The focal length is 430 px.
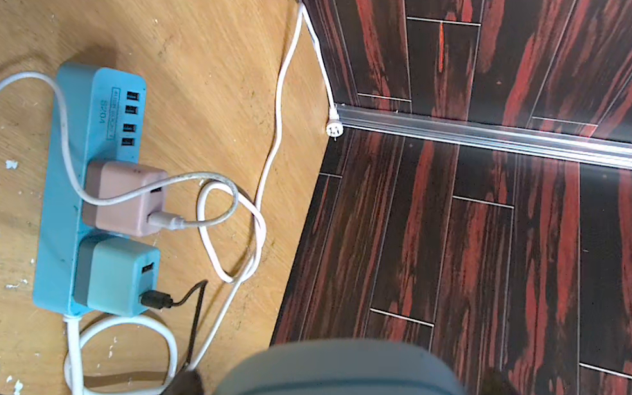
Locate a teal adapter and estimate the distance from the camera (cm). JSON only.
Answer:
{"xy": [117, 276], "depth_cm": 28.5}

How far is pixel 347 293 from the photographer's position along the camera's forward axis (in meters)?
0.81

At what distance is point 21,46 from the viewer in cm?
26.0

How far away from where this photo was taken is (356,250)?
2.745ft

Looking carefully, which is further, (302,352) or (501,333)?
(501,333)

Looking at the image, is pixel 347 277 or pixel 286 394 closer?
pixel 286 394

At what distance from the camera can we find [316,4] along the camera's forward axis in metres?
0.66

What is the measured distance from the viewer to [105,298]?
289 millimetres

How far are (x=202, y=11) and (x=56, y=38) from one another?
0.547ft

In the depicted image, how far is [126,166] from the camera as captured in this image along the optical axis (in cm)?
28.1

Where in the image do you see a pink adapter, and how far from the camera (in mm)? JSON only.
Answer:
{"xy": [117, 219], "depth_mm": 280}

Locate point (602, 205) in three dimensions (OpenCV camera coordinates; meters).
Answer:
(0.533, 0.010, 0.793)

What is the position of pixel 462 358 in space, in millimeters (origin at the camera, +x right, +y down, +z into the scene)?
(245, 247, 747)

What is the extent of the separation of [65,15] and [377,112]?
68.9 cm

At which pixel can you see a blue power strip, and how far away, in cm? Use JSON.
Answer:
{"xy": [56, 237], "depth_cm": 29.4}

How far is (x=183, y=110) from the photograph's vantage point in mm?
417

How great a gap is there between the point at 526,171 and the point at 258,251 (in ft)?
1.84

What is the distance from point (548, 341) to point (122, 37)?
752mm

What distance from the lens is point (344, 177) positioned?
35.15 inches

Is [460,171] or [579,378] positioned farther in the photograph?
[460,171]
